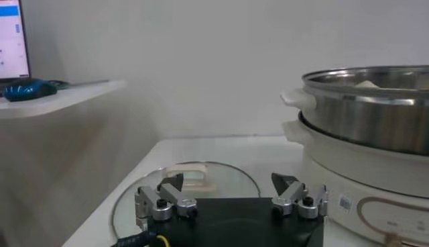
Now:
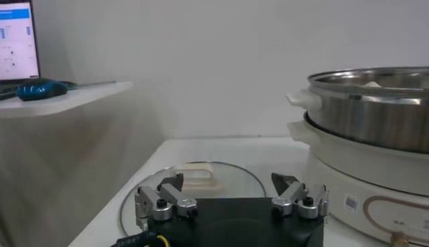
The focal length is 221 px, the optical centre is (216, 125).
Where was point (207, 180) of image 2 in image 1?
[200, 180]
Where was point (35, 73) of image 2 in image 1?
[25, 72]
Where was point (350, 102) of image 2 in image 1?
[344, 102]
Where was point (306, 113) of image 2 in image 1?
[300, 112]
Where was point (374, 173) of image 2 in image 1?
[368, 174]
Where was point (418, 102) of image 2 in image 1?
[412, 102]
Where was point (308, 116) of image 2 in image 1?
[303, 116]
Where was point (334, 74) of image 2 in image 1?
[329, 72]
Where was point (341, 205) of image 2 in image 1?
[335, 206]
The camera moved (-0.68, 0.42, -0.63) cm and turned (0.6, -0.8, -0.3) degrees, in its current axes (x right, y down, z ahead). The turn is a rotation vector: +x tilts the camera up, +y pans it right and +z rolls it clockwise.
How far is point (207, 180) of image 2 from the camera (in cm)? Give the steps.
Match in image 1: (200, 180)
Lens distortion: small
With the camera's turn undone = (200, 180) rotated by (-0.6, 0.8, 0.3) degrees = (203, 182)
Shift in x = 203 - 207 = -4 px, too small to triangulate
Depth by eye ≈ 42.9 cm
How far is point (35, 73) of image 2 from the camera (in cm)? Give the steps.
Match in image 1: (25, 72)
Lens distortion: small
With the camera's turn undone = (25, 72) rotated by (-0.6, 0.8, 0.3) degrees = (31, 74)
Shift in x = 31 - 35 = -4 px, too small to triangulate
Depth by eye ≈ 65.1 cm
